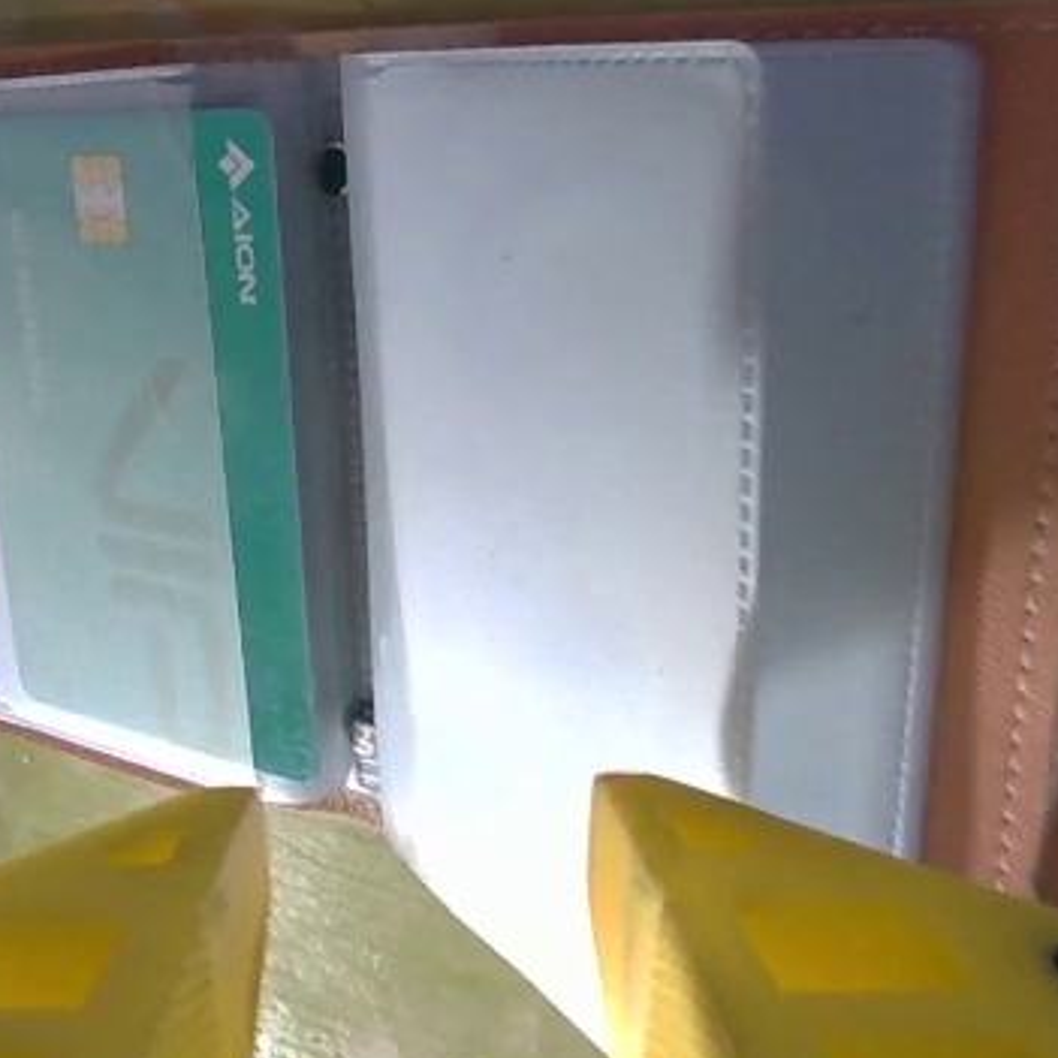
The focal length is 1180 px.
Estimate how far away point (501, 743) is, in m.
0.12
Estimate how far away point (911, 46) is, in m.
0.10
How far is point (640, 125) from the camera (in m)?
0.10
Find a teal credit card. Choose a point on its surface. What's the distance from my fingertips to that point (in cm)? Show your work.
Where the fingertips would meet: pixel (428, 838), depth ≈ 9.3 cm
Teal credit card: pixel (119, 254), depth ≈ 14.5 cm
Ahead = object depth - fingertip depth = 14.5 - 9.3 = 5.2 cm
Right of the fingertips ≈ -3.7 cm
Down from the fingertips ≈ -5.2 cm
Distance = √(ahead² + right² + down²) = √(5.2² + (-3.7)² + (-5.2)²) = 8.2 cm
